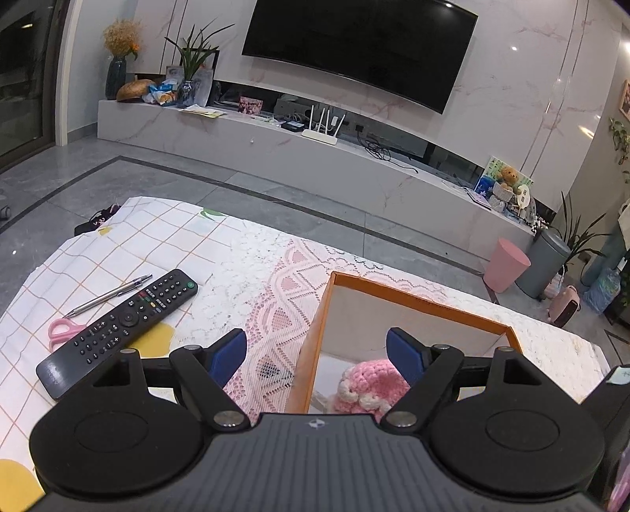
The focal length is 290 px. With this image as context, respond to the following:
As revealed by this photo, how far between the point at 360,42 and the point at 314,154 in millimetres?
694

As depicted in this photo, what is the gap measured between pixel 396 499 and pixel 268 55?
1.78 meters

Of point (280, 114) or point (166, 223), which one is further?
point (280, 114)

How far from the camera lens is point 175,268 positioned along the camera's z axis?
0.35 metres

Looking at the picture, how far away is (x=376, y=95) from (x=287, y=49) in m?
0.57

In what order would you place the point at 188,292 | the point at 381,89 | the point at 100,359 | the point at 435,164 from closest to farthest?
the point at 100,359
the point at 188,292
the point at 381,89
the point at 435,164

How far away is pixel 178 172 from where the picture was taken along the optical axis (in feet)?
4.65

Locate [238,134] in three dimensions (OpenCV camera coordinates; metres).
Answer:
(-0.431, -0.714, 1.475)

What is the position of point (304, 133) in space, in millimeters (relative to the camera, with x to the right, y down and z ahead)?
(-62, -714, 1494)

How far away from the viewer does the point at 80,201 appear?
3.313ft

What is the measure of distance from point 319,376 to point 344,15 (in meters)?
1.66

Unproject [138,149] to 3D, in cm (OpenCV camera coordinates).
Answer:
(-113.8, -73.2, 152.7)

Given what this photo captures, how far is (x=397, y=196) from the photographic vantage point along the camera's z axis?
5.069 ft

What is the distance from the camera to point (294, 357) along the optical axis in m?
0.31

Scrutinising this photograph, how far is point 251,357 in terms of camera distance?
29.4 centimetres

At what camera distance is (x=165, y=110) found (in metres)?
1.42

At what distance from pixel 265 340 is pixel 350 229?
116.5 centimetres

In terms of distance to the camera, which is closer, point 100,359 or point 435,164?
point 100,359

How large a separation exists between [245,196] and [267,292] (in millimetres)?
1119

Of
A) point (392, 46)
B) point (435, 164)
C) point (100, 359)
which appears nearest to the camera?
point (100, 359)

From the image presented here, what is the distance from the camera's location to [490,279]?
1382mm

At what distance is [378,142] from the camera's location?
1.64m

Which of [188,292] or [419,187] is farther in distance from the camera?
[419,187]
